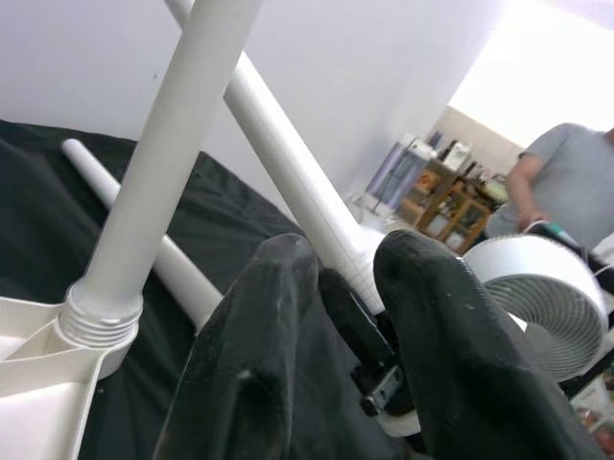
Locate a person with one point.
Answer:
(566, 182)

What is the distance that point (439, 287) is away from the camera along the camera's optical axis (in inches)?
2.72

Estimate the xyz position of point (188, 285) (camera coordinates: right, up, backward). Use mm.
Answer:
(-124, -58, -400)

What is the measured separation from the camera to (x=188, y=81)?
234 mm

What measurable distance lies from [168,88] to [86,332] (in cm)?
16.9

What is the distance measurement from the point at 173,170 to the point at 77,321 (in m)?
0.121

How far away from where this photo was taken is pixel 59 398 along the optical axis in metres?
0.261

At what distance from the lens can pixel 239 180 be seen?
90.1cm

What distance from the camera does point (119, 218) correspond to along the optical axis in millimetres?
257

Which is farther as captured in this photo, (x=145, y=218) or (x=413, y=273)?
(x=145, y=218)

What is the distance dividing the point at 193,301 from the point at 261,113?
20.3 centimetres

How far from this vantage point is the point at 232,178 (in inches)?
35.26

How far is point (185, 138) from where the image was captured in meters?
0.248

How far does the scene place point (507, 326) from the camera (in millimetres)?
63

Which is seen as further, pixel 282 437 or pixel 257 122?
pixel 257 122

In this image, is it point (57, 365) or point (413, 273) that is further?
point (57, 365)

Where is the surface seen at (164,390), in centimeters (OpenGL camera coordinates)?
(-11.6, -12.9, -31.0)
